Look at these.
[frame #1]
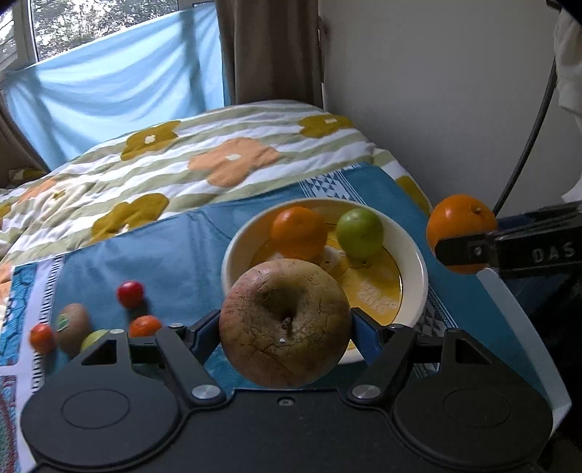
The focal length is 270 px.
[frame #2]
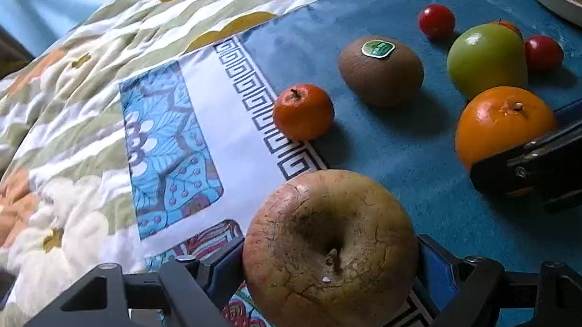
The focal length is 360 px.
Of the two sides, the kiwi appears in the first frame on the left.
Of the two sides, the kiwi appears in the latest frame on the right.
